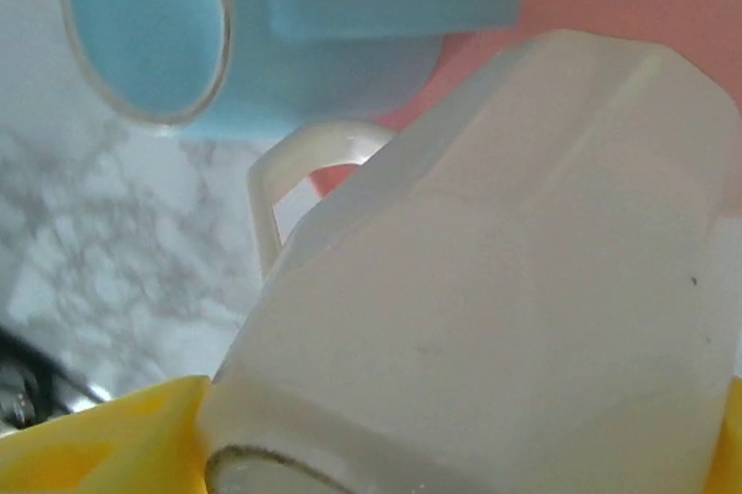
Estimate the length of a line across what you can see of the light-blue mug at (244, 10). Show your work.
Physical span ≈ 12.8 cm
Endpoints: (62, 10), (517, 10)
Apparent span = 517 - 62 = 455 px
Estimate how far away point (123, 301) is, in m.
0.342
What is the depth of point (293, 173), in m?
0.137
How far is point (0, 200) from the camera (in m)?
0.360
